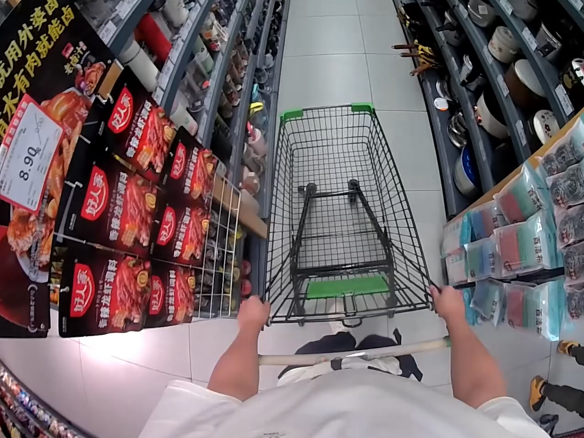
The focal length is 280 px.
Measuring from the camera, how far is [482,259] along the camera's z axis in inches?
33.48

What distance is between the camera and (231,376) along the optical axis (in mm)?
398

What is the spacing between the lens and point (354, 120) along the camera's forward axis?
1056mm

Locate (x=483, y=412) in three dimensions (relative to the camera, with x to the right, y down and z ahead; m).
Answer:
(0.228, 0.248, 0.228)

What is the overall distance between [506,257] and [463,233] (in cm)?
41.7

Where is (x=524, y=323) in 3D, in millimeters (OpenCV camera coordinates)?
(638, 306, 555)

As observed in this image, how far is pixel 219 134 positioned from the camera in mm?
1150

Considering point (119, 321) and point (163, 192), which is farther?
point (163, 192)

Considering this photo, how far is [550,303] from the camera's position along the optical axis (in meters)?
0.47

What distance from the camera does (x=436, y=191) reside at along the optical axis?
5.378ft

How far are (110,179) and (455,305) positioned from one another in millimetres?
782

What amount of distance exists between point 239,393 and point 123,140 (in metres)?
0.48

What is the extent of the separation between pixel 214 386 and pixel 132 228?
0.33m

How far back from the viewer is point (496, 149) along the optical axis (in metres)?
1.06

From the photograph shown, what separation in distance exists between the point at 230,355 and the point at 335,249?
79.9 cm

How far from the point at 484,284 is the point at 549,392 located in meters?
1.28

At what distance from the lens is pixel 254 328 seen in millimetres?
601

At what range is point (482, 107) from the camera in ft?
3.47

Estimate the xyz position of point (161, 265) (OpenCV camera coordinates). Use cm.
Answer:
(-32.2, 11.4, 64.0)
